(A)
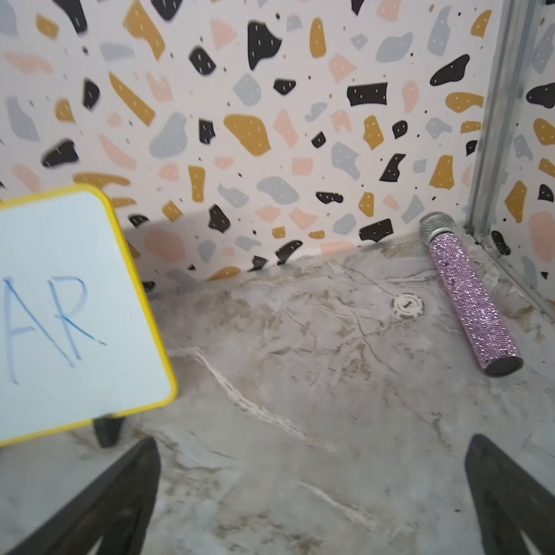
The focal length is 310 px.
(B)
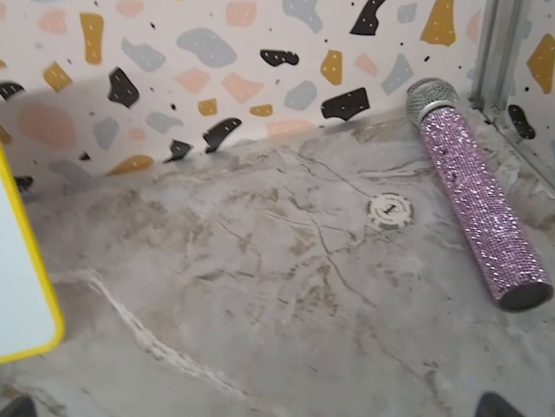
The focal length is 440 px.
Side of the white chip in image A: right.
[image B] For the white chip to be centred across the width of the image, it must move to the left.
